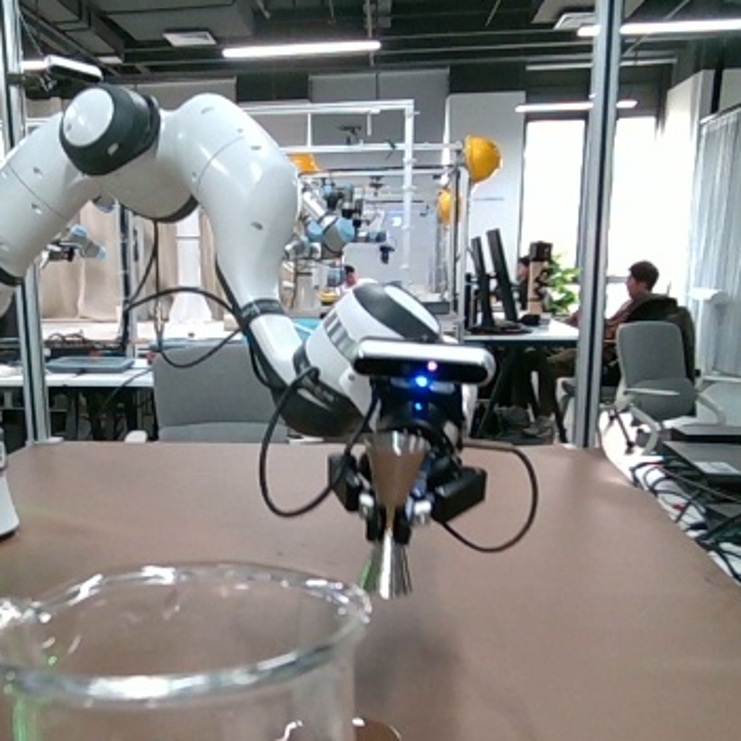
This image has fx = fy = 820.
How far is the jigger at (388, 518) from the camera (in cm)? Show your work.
Actual size ≈ 15.4 cm
Endpoints: (379, 593), (399, 432)
Size in the image = √((399 - 379)² + (593 - 432)²) = 162 px
Distance from the camera = focal length × actual size / size in the image = 820 × 15.4 / 162 = 78.0 cm
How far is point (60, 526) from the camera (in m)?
1.209
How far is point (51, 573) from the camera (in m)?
1.025
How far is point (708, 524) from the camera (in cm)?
114.7
